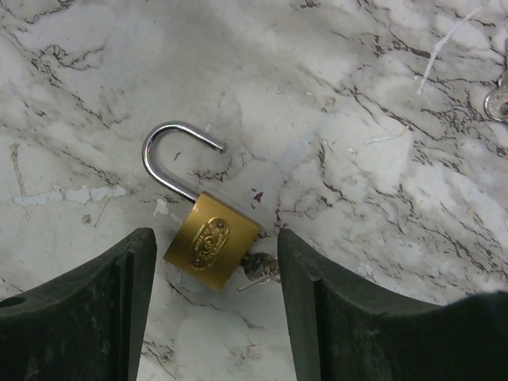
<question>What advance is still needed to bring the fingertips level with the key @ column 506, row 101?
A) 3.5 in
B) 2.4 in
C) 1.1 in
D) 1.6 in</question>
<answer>D</answer>
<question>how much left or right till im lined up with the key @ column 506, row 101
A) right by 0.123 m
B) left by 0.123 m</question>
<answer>A</answer>
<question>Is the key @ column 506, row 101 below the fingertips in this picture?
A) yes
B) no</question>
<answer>B</answer>
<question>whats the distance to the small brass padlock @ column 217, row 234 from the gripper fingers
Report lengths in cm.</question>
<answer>0.4 cm</answer>
